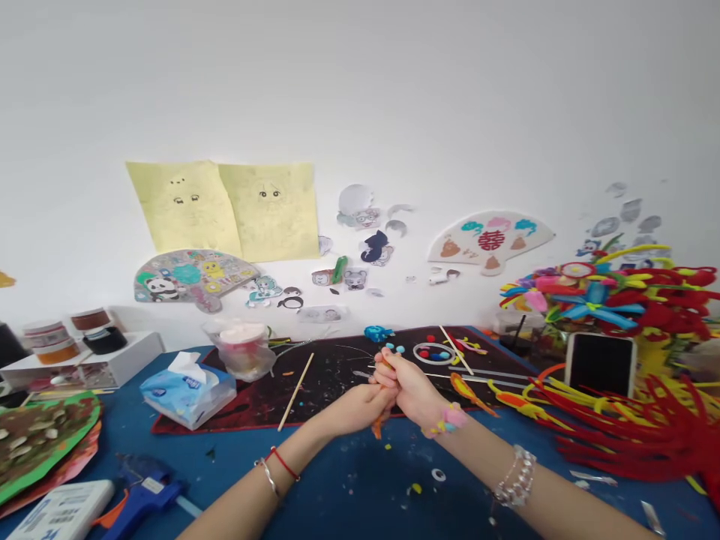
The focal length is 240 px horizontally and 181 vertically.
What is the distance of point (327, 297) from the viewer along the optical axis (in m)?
0.646

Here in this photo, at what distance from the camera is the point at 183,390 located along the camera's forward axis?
1.138 feet

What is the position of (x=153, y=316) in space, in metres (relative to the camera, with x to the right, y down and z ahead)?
(-0.579, 0.173, 0.567)

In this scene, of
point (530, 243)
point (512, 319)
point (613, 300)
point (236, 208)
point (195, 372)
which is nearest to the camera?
point (195, 372)

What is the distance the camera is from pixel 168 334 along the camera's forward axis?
586 millimetres

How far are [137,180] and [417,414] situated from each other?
77.1 centimetres

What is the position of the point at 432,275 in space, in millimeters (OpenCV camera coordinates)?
(188, 22, 698)

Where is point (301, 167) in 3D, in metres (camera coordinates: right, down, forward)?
(-0.139, -0.313, 0.543)

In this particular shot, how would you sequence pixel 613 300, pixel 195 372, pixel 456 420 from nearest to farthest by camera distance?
pixel 456 420, pixel 195 372, pixel 613 300

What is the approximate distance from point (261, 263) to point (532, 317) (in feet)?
2.417

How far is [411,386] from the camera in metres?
0.306

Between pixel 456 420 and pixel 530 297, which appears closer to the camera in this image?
pixel 456 420

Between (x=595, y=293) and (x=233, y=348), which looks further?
(x=595, y=293)

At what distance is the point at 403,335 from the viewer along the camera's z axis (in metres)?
0.673

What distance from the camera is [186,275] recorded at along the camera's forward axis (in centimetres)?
54.5

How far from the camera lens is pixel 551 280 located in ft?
1.681

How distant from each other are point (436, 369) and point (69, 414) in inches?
27.25

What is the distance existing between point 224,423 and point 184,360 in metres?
0.152

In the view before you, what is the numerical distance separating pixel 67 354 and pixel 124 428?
302mm

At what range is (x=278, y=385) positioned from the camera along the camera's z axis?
44.2 centimetres

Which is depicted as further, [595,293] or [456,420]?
[595,293]

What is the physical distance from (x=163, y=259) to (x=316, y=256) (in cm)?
38.9

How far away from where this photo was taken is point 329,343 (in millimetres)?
636
